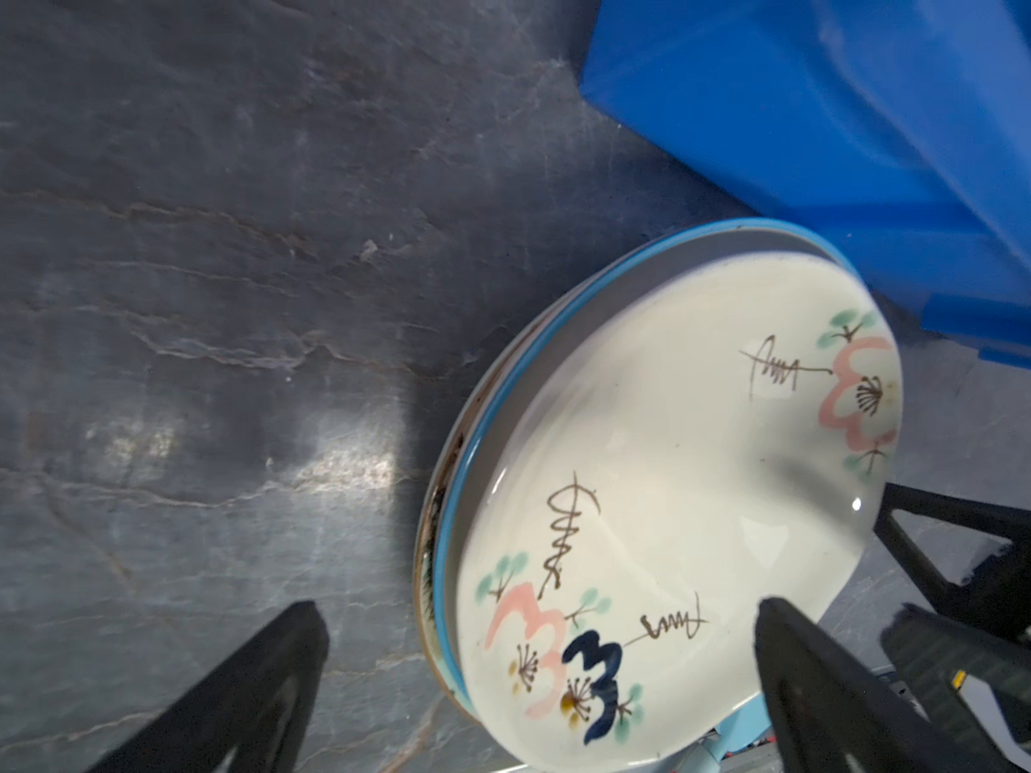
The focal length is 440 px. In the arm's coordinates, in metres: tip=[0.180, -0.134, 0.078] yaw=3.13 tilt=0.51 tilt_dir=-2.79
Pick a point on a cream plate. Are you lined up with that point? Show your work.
Cream plate: pixel (683, 492)
Going straight down, the gripper lands at: (473, 545)
Gap right in the image ≈ 0.091 m
Gap up in the image ≈ -0.014 m, ignoring height (the point only appears above the landing spot because of the viewpoint)
Image right, in the arm's axes = (cos(yaw), sin(yaw)) = (cos(3.13), sin(3.13)) = (-1.000, 0.012)
Image up, in the arm's axes = (-sin(yaw), cos(yaw)) = (-0.012, -1.000)
Move = gap right × image right + gap up × image up = 0.091 × (-1.000, 0.012) + (-0.014) × (-0.012, -1.000) = (-0.091, 0.015) m
New position = tip + move = (0.180, -0.134) + (-0.091, 0.015) = (0.089, -0.119) m
Distance to move = √((-0.091)² + 0.015²) = 0.092 m
Lined up (within 0.02 m)? 0.092 ≥ 0.02, so no
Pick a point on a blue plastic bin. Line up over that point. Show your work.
Blue plastic bin: pixel (756, 87)
Going straight down, the gripper lands at: (473, 545)
Gap right in the image ≈ 0.061 m
Gap up in the image ≈ 0.106 m
Image right, in the arm's axes = (cos(yaw), sin(yaw)) = (cos(3.13), sin(3.13)) = (-1.000, 0.012)
Image up, in the arm's axes = (-sin(yaw), cos(yaw)) = (-0.012, -1.000)
Move = gap right × image right + gap up × image up = 0.061 × (-1.000, 0.012) + 0.106 × (-0.012, -1.000) = (-0.062, -0.105) m
New position = tip + move = (0.180, -0.134) + (-0.062, -0.105) = (0.118, -0.239) m
Distance to move = √((-0.062)² + (-0.105)²) = 0.122 m
Lined up before moving (within 0.02 m)? 0.122 ≥ 0.02, so no
